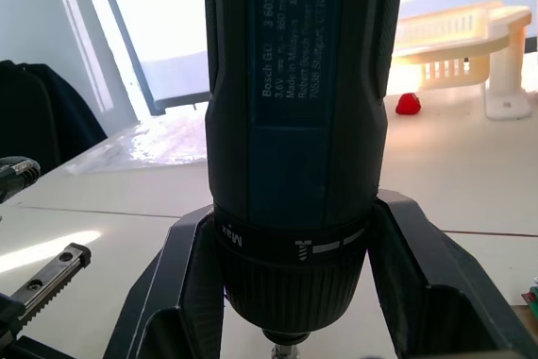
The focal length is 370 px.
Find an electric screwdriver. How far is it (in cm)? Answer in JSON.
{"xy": [301, 35], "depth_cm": 6.0}
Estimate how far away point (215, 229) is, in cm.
8.5
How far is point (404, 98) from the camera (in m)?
0.497
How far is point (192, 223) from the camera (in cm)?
8.3
